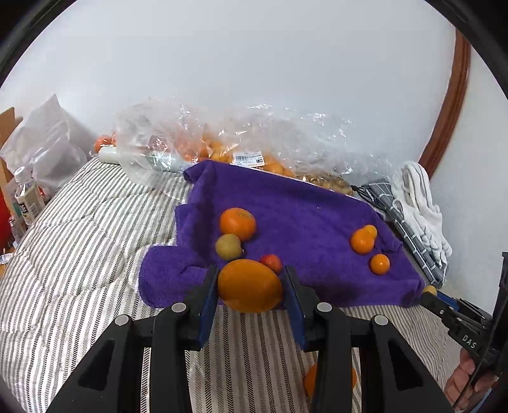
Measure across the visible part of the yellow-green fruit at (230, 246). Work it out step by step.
Actual size ≈ 2.5 cm
Edge pixels: (215, 251), (240, 243)
Size in pixels = √((240 - 215)² + (251 - 243)²) = 26 px
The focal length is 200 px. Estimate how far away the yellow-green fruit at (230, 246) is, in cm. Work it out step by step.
Distance from the camera = focal length · actual size / size in pixels = 200 · 2.5 / 26 = 19.2 cm
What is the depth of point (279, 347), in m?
0.14
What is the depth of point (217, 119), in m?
0.37
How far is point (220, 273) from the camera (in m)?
0.11
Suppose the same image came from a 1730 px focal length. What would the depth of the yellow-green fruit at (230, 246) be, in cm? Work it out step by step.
Distance from the camera = focal length · actual size / size in pixels = 1730 · 2.5 / 26 = 166.3 cm
